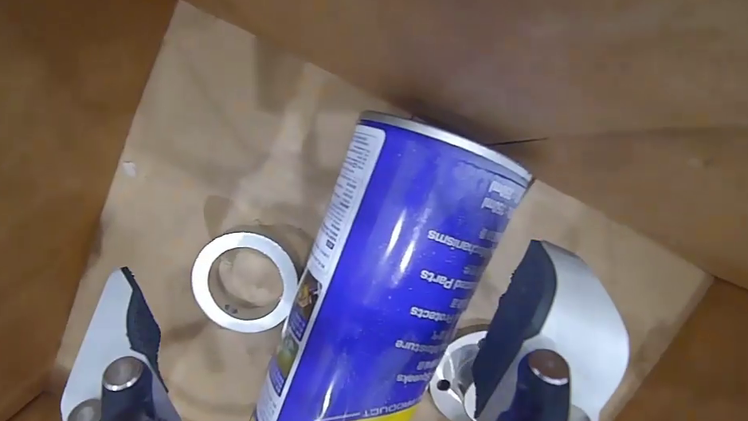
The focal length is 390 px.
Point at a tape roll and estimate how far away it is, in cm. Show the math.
Position in the image: (229, 316)
Endpoints: (231, 329), (255, 232)
Span in pixels = sqrt((255 - 231)**2 + (329 - 232)**2) = 100 px
Real span ~ 5.0 cm
Distance from the camera = focal length * real span / span in pixels = 390 * 5.0 / 100 = 19.5 cm
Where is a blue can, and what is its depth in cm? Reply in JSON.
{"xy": [420, 209], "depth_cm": 12.6}
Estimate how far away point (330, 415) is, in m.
0.139
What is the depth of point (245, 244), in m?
0.181
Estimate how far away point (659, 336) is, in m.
0.194
